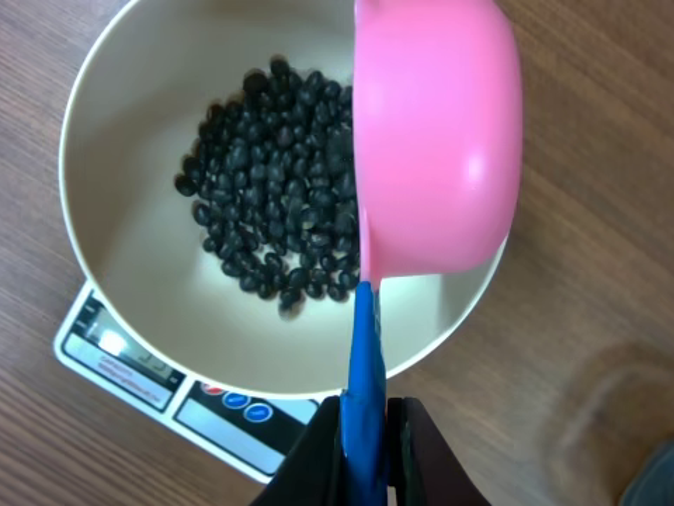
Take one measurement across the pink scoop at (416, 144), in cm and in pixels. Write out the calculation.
Real size: about 4.1 cm
Edge pixels: (354, 144), (521, 144)
Size in the image = 521 - 354 = 167 px
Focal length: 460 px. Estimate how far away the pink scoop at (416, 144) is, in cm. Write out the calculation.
Depth = focal length * real size / size in the image = 460 * 4.1 / 167 = 11.3 cm
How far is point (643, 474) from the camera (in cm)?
28.1
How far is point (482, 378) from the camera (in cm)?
28.2
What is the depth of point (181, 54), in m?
0.191
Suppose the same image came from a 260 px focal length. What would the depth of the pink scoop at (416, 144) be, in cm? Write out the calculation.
Depth = focal length * real size / size in the image = 260 * 4.1 / 167 = 6.4 cm
